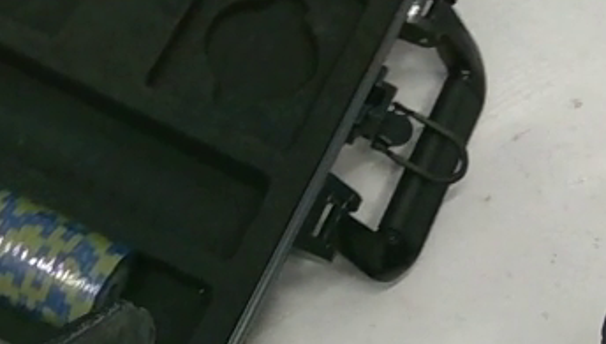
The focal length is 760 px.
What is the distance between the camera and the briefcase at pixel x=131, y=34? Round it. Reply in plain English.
Looking through the camera, the briefcase at pixel x=131, y=34 is about 34 centimetres away.

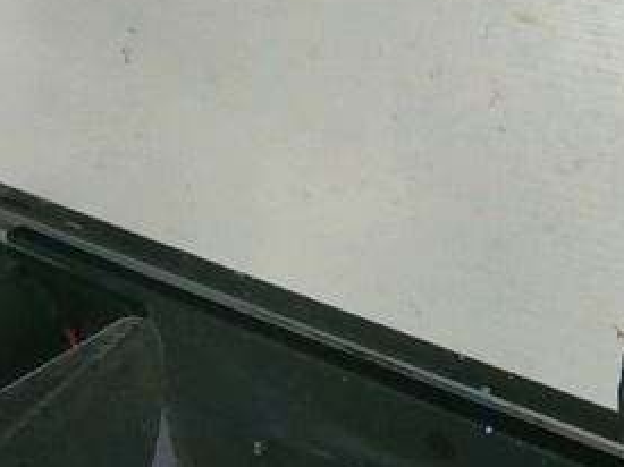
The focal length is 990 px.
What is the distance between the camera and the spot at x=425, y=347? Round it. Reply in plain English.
Looking through the camera, the spot at x=425, y=347 is about 45 centimetres away.

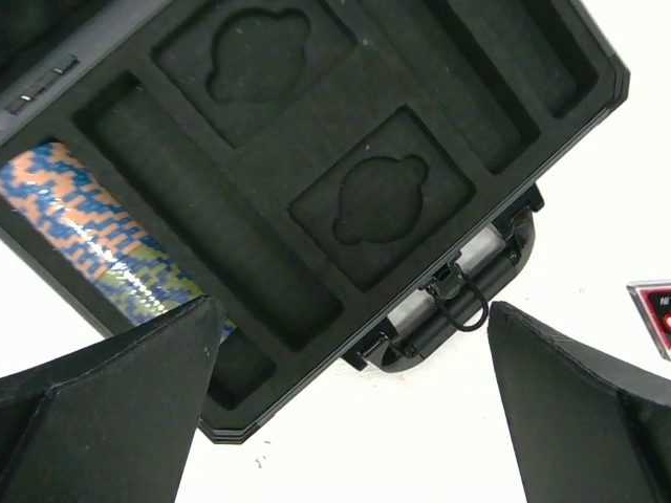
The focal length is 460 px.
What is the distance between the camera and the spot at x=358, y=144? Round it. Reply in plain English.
Looking through the camera, the spot at x=358, y=144 is about 25 centimetres away.

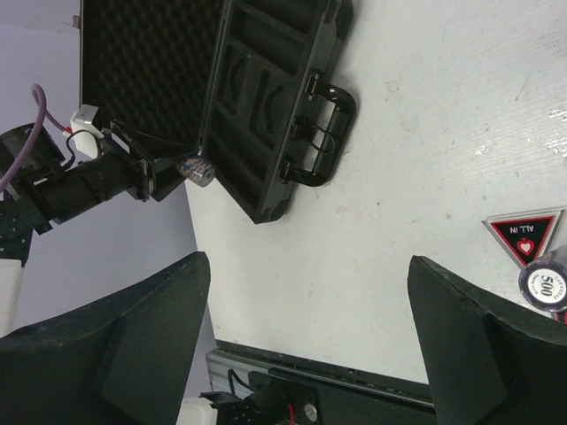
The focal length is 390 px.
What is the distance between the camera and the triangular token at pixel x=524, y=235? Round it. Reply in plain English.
Looking through the camera, the triangular token at pixel x=524, y=235 is about 33 centimetres away.

